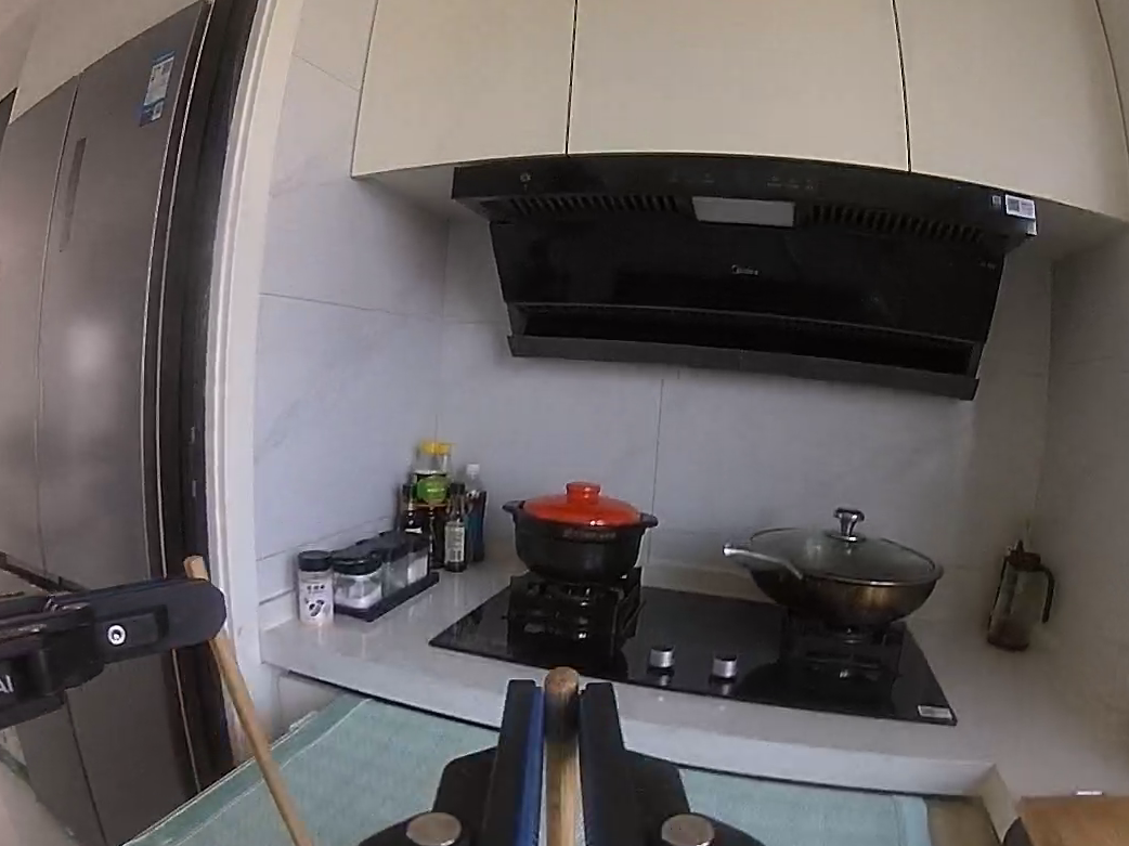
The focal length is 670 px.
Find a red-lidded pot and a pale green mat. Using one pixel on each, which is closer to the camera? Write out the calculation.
Red-lidded pot: pixel (581, 526), depth ≈ 99.9 cm
Pale green mat: pixel (373, 781), depth ≈ 69.2 cm
Compare the depths: 69.2 < 99.9
Closer: pale green mat
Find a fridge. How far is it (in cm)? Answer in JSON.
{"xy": [80, 445], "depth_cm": 95.1}
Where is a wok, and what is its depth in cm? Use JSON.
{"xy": [839, 581], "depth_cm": 83.4}
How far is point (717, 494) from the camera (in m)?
1.270
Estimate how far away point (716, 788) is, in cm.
70.9
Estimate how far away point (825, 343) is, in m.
1.067
